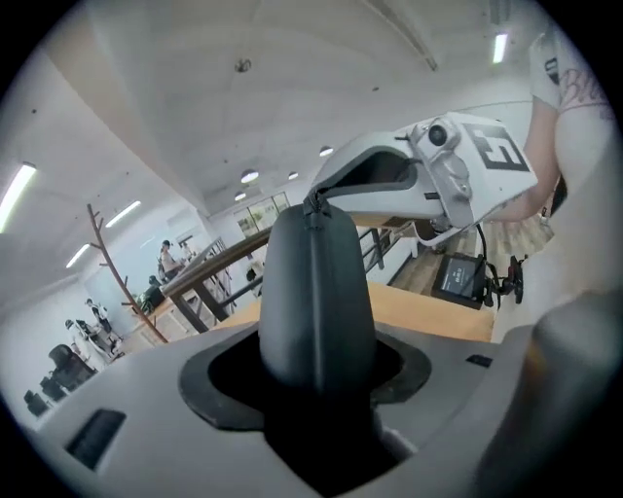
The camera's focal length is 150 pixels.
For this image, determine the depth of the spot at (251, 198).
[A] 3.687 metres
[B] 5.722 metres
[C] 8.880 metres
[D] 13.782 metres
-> B
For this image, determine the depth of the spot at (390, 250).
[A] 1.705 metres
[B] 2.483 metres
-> A
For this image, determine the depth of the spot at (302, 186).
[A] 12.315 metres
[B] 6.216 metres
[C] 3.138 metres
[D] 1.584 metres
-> B
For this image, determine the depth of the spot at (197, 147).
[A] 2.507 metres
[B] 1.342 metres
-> A
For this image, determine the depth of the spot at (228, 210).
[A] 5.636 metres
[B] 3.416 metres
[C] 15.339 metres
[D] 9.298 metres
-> A
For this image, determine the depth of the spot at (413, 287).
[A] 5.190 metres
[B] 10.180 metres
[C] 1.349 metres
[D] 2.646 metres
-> C
